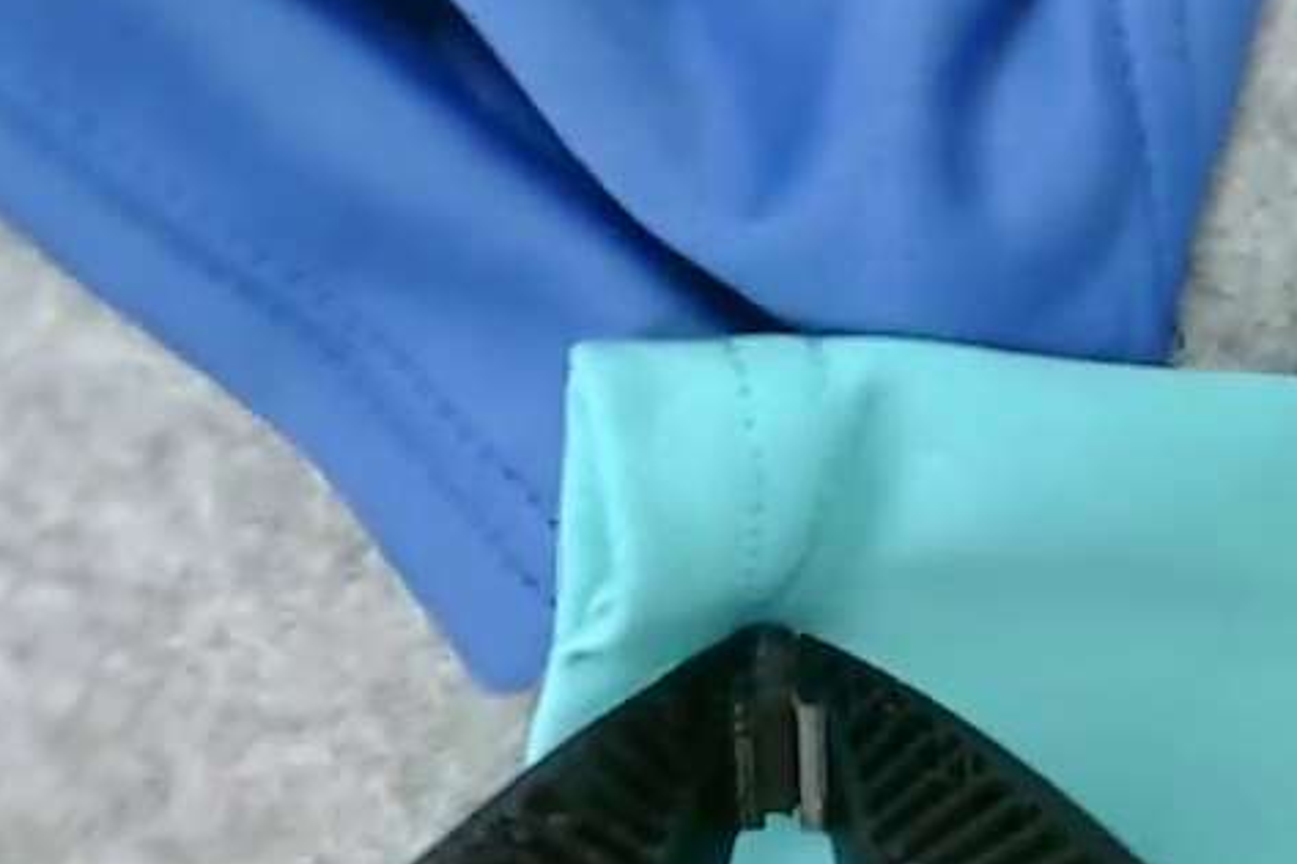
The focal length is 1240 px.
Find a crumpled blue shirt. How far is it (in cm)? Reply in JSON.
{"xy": [815, 75], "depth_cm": 9.4}
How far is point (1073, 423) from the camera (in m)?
0.119
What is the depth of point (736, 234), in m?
0.096
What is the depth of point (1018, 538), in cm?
12.3
